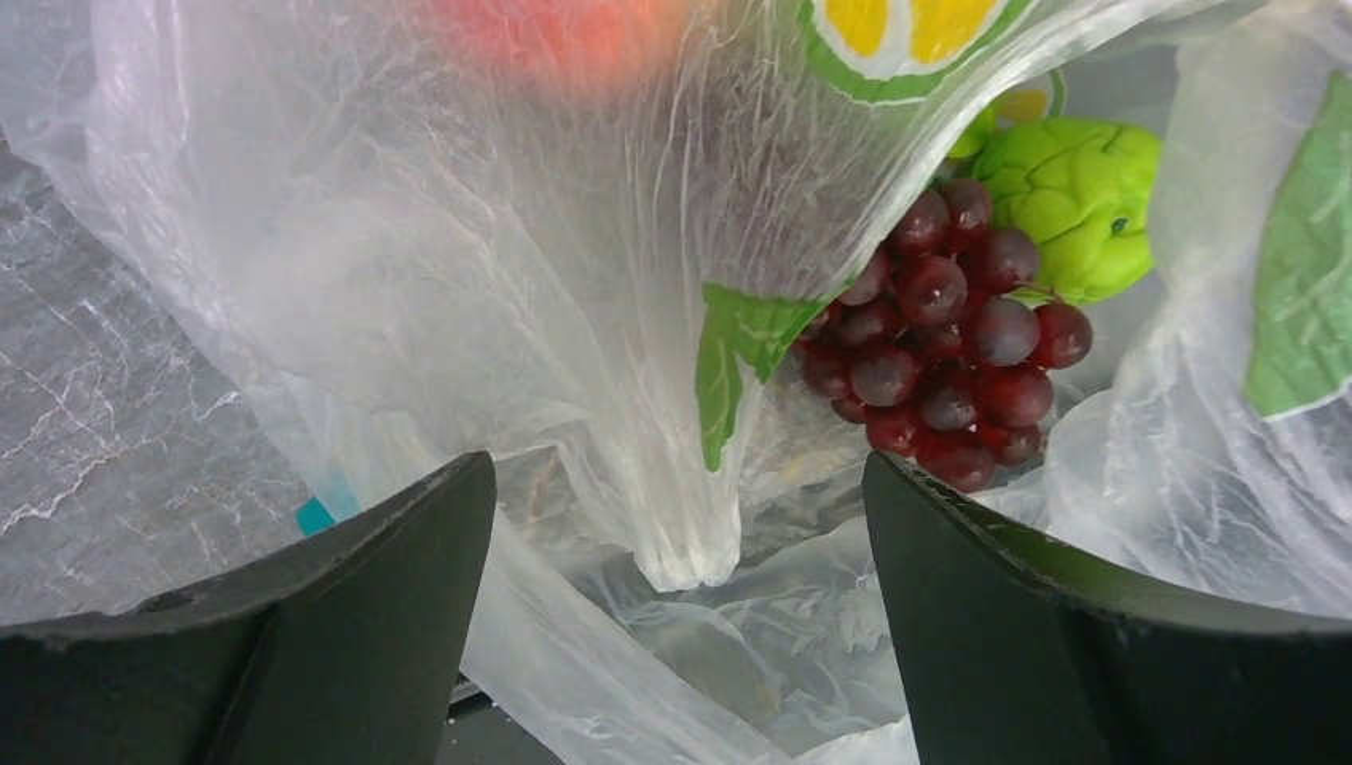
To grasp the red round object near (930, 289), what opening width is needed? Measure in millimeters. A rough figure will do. 20 mm
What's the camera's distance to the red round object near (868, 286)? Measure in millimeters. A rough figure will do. 205 mm
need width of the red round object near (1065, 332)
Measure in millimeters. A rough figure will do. 16 mm
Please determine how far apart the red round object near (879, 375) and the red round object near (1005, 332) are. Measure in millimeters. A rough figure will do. 39 mm
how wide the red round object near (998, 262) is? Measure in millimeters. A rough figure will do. 22 mm
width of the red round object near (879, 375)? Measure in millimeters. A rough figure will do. 21 mm
